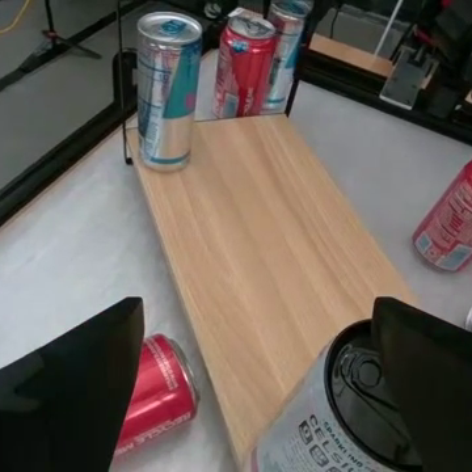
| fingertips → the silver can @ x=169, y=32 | 0.294m. |
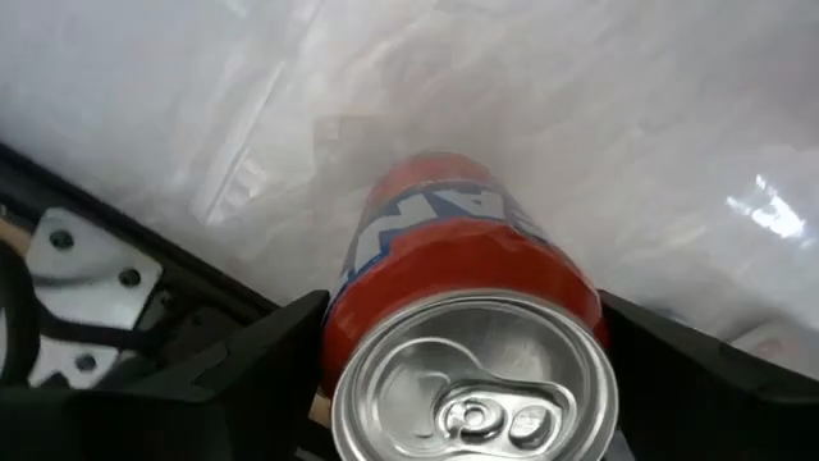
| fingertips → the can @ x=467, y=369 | 0.034m. |
